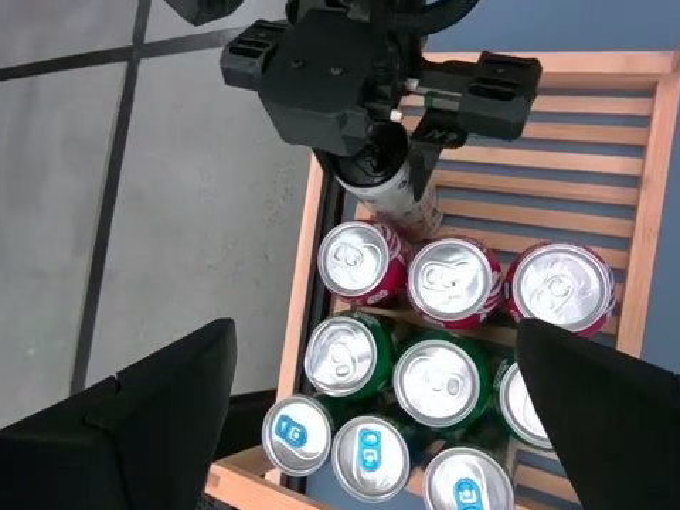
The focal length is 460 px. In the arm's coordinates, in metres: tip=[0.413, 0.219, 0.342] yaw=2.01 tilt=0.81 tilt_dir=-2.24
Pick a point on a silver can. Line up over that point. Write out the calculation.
Silver can: at (466, 480)
Where the gripper would land: (494, 396)
Offset right in the picture ≈ -0.019 m
Offset up in the picture ≈ -0.047 m
Picture right, in the arm's axes = (cos(yaw), sin(yaw)) = (cos(2.01), sin(2.01)) = (-0.425, 0.905)
Picture up, in the arm's axes = (-sin(yaw), cos(yaw)) = (-0.905, -0.425)
Move = offset right * picture right + offset up * picture up = -0.019 * (-0.425, 0.905) + (-0.047) * (-0.905, -0.425) = (0.051, 0.003) m
Target = tip + move = (0.413, 0.219) + (0.051, 0.003) = (0.464, 0.222) m
Distance to move = sqrt(0.051^2 + 0.003^2) = 0.051 m
Lined up before the move (within 0.02 m)? 0.051 >= 0.02, so no
